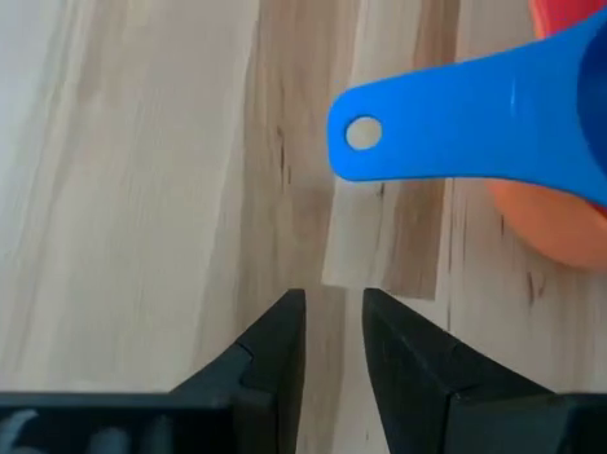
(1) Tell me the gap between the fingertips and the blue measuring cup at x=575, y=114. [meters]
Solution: 0.080 m
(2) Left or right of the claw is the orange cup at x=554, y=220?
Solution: right
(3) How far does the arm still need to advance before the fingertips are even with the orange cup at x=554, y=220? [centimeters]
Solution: 3.1 cm
